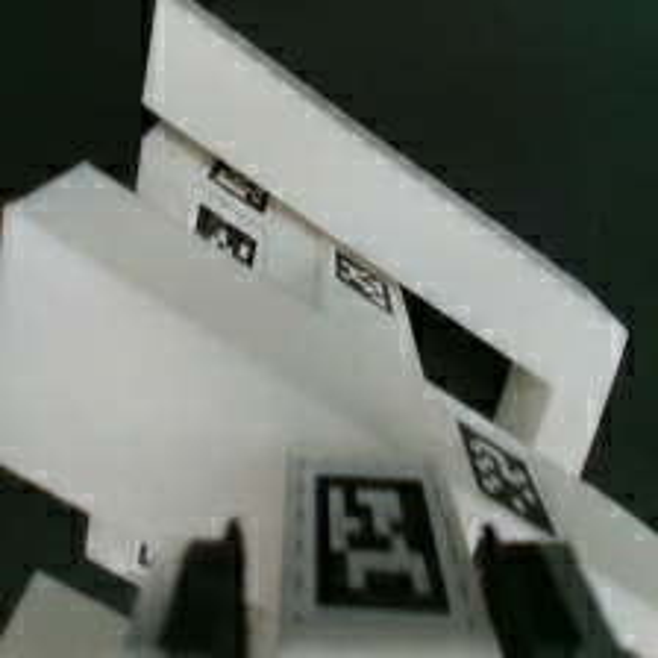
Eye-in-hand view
Measured from the camera, is the long white panel near (177, 324) farther than point (215, 171)? no
Camera-to-point (447, 262) range (centimetres)? Reply in plain English. Point (447, 262) sits 15.6cm from the camera.
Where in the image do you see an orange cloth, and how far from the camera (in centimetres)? I can't see the orange cloth here.
